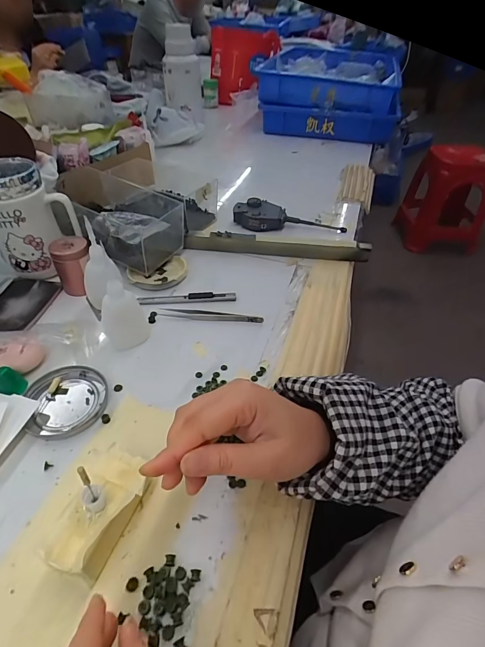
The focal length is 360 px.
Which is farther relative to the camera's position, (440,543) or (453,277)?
(453,277)

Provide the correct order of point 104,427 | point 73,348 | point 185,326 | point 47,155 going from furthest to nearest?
1. point 47,155
2. point 185,326
3. point 73,348
4. point 104,427

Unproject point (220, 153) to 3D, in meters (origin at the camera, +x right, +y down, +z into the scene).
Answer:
(-0.062, -0.473, 1.001)

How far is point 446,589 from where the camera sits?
0.20m

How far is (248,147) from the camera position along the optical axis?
1016 millimetres

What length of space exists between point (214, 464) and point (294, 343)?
208 millimetres

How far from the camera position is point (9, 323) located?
0.42m

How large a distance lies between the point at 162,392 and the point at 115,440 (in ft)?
0.21

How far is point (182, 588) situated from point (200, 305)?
290mm

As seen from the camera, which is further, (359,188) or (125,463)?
(359,188)

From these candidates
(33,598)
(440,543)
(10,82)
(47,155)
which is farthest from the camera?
(10,82)

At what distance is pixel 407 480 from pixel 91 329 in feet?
1.19

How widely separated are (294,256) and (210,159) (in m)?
0.59

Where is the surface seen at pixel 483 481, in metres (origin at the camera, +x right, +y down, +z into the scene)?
(0.154, 0.101, 0.230)

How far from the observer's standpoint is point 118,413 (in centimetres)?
34.2

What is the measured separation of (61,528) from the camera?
24.1cm

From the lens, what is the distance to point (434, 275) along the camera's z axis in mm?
2012

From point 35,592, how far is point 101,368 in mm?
187

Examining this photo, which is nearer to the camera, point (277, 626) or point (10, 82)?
point (277, 626)

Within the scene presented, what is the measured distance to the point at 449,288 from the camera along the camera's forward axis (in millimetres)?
1975

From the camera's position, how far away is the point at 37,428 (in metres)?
0.33

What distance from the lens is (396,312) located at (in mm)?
1941

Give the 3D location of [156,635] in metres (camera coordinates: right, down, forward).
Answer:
(-0.054, 0.196, 0.226)
